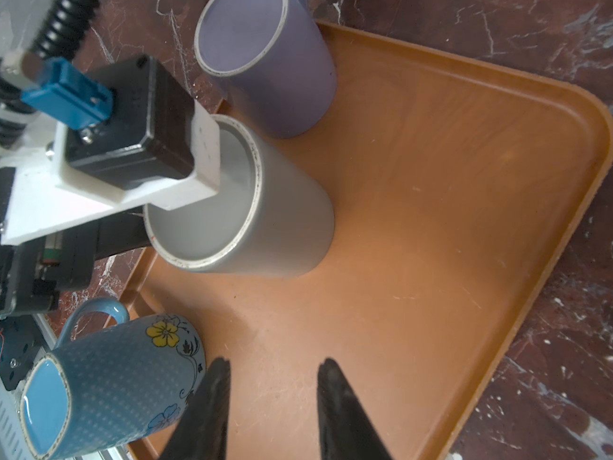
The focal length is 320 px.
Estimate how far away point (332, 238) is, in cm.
24.1
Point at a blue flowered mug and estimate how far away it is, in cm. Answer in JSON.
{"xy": [112, 390], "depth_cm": 20.2}
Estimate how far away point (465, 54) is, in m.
0.229
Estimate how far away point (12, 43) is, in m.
0.567
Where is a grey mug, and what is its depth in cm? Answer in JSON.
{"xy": [269, 208], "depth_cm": 15.6}
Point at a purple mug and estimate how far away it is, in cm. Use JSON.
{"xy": [269, 67], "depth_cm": 20.3}
